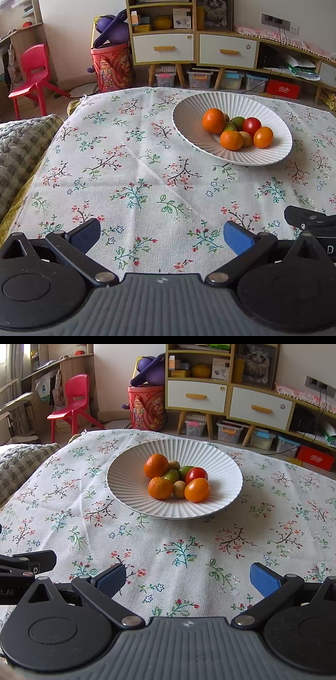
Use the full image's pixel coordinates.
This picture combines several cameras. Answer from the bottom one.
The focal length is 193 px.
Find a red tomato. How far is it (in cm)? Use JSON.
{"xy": [196, 475], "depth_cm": 27.6}
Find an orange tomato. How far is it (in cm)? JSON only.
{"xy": [197, 489], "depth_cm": 25.3}
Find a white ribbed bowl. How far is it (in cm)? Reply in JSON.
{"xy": [127, 475], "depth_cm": 29.2}
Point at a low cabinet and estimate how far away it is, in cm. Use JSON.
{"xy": [241, 400], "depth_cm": 91.7}
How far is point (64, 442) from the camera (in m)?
1.16
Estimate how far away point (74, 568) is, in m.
0.20
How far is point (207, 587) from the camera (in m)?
0.20
